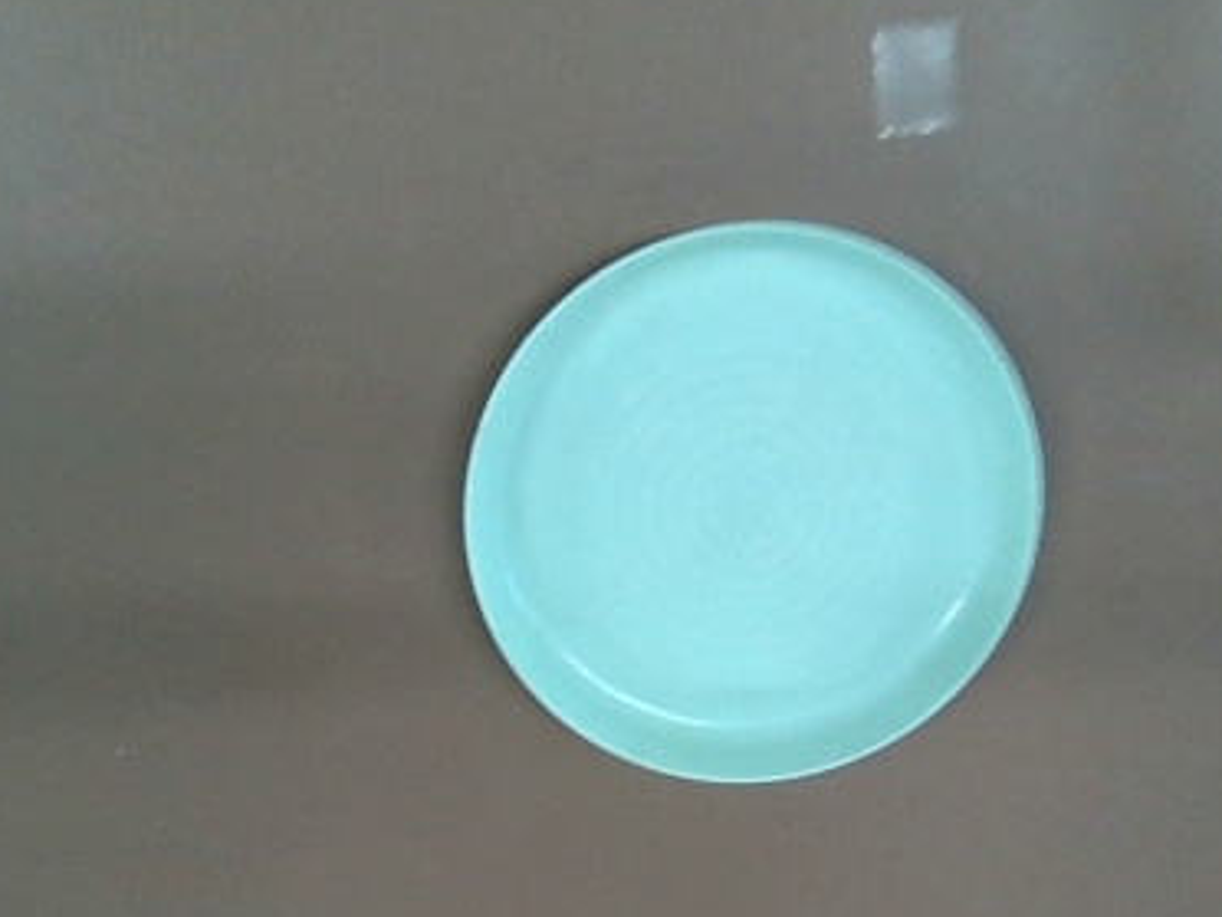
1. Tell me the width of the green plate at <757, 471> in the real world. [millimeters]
186 mm
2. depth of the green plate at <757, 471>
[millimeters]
417 mm
